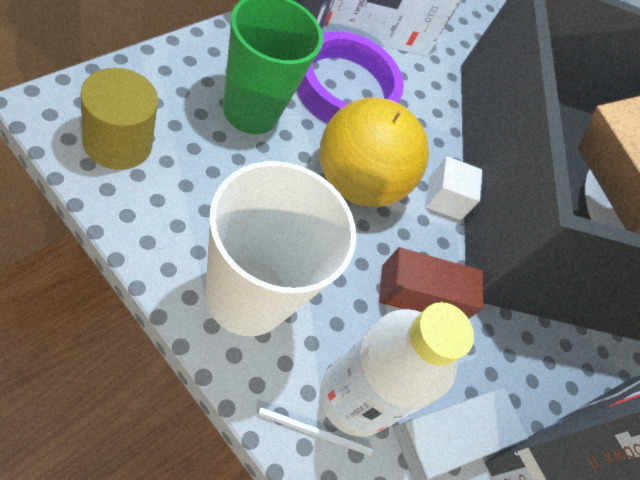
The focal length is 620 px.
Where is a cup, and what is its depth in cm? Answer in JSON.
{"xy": [262, 75], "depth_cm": 43.6}
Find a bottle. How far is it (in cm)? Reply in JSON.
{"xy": [395, 368], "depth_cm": 33.0}
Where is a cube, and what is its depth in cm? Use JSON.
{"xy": [454, 188], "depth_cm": 49.8}
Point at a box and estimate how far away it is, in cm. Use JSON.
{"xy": [429, 283], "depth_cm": 44.6}
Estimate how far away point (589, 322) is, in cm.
50.5
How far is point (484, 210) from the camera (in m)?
0.50
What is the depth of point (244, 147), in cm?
49.6
